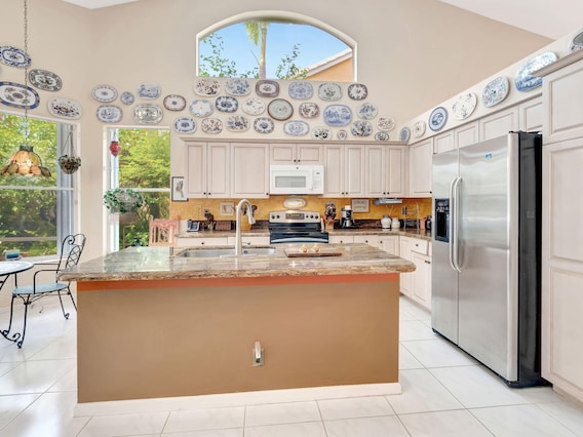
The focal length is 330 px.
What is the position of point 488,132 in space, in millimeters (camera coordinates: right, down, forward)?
(1903, -829, 3131)

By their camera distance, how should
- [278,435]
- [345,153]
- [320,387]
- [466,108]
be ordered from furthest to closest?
[345,153] → [466,108] → [320,387] → [278,435]

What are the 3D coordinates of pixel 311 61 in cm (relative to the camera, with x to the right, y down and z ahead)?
(30, -237, 491)

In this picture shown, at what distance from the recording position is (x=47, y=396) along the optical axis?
2.13 m

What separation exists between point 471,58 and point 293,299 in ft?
16.1

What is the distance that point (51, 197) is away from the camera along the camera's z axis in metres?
4.31

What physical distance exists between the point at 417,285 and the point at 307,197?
1945mm

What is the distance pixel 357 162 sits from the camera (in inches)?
182

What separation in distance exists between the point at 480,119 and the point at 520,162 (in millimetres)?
1312

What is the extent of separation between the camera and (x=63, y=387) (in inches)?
88.0

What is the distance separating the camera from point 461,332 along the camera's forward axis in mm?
2669

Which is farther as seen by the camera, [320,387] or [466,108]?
[466,108]

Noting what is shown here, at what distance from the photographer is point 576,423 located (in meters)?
1.82

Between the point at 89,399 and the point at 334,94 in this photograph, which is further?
the point at 334,94

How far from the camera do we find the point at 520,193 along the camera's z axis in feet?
7.06

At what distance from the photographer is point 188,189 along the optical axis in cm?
440

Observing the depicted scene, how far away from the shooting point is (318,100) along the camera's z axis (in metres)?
4.85

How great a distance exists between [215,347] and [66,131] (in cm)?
401

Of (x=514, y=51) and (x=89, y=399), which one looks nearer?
(x=89, y=399)

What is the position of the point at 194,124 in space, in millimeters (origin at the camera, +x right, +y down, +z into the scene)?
(-1383, -1342, 4683)

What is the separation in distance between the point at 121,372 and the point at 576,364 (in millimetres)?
2685

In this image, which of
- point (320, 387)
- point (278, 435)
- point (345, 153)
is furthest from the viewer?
point (345, 153)

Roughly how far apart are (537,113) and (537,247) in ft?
3.75
